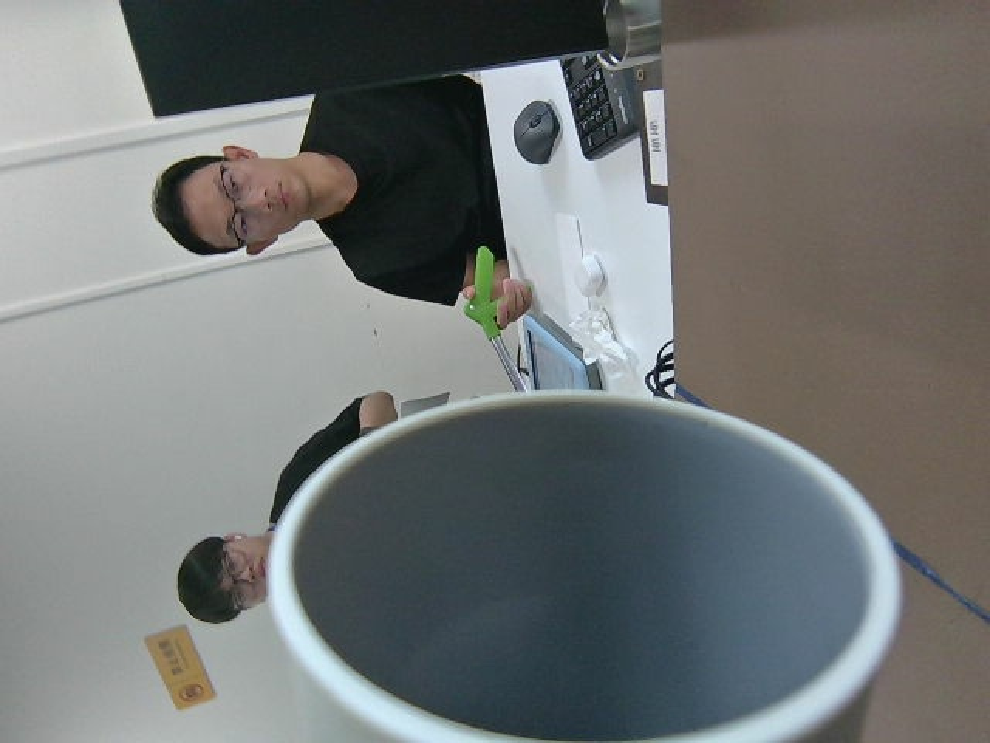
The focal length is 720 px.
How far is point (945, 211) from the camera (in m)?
0.346
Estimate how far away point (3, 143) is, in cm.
203.2
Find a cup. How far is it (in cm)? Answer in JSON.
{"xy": [542, 565], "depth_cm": 14.2}
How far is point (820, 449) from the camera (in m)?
0.483
